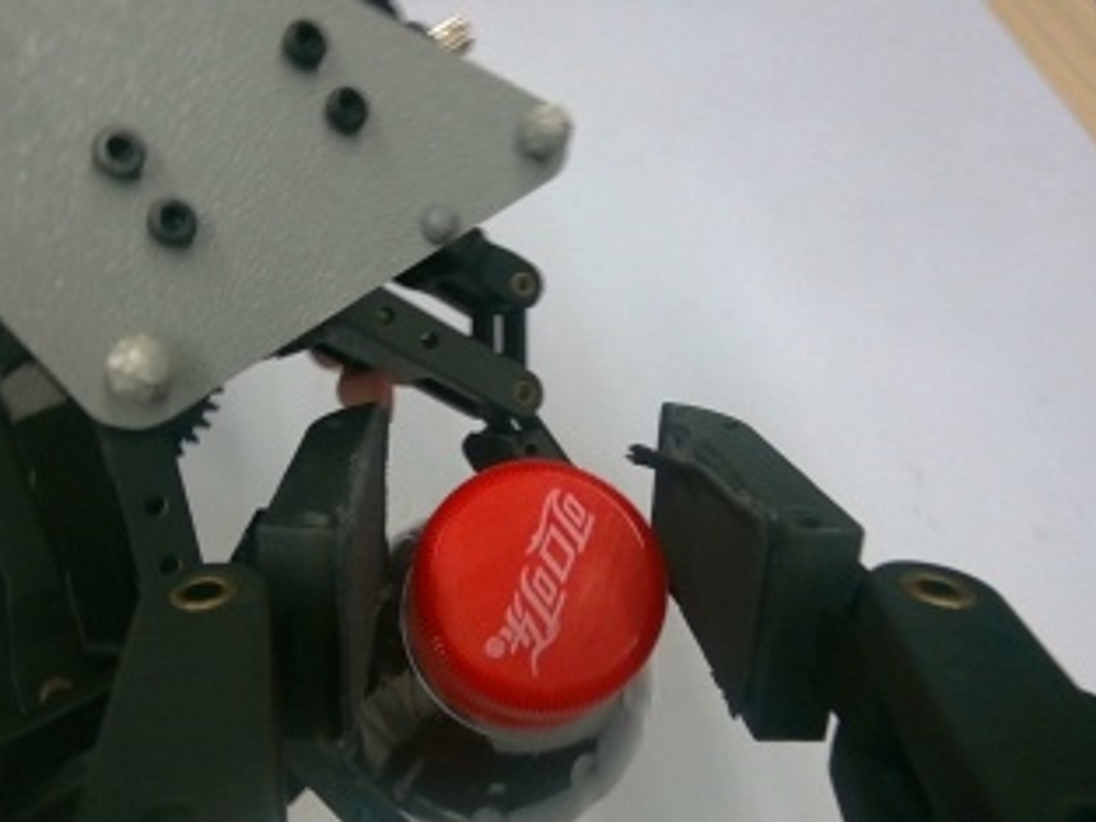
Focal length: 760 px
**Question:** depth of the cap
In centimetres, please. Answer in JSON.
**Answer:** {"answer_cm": 10.3}

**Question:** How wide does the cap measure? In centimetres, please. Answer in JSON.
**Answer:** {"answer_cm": 3.4}

